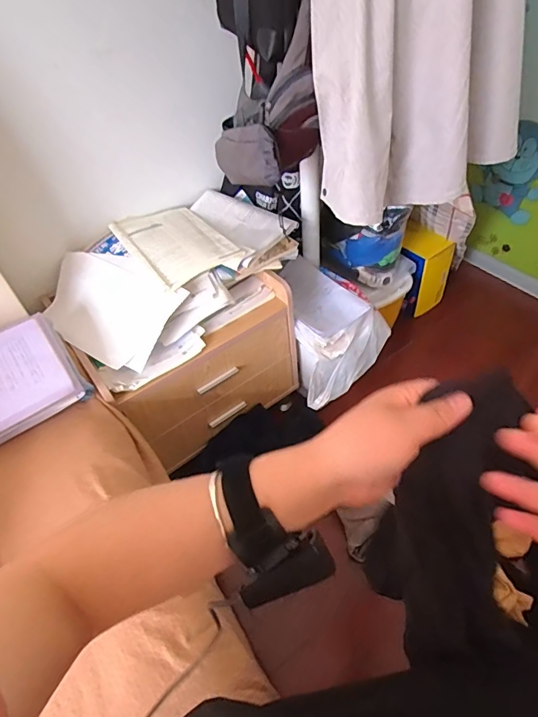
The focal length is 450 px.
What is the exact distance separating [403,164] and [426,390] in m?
0.716

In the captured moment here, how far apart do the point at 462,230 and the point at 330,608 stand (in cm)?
109.0

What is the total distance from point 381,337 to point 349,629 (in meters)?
0.746

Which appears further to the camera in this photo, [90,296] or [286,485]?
[90,296]

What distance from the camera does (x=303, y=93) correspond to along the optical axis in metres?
0.755

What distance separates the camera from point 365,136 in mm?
745

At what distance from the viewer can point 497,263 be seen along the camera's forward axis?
169.7 cm

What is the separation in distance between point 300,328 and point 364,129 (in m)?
0.527

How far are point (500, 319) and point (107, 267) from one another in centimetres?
144.3

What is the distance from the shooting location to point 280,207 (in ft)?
3.917

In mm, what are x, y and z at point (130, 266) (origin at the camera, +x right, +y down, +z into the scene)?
(-328, -217, 1055)

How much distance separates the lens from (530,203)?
58.47 inches

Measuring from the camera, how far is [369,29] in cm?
66.0

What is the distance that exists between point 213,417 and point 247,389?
0.117m

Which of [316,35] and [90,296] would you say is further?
[90,296]

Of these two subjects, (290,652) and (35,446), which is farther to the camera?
(290,652)

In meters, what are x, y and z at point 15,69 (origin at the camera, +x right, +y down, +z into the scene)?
(-0.525, -0.600, 0.925)

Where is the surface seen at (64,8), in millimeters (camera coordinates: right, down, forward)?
(-418, -715, 910)

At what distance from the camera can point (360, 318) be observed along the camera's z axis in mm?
1219

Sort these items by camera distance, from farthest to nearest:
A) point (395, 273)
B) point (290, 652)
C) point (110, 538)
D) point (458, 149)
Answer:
point (395, 273), point (290, 652), point (458, 149), point (110, 538)

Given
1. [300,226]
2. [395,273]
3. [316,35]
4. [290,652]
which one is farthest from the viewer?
[395,273]

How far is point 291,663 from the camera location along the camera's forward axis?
99.8 centimetres

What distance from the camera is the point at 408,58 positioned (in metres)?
0.744
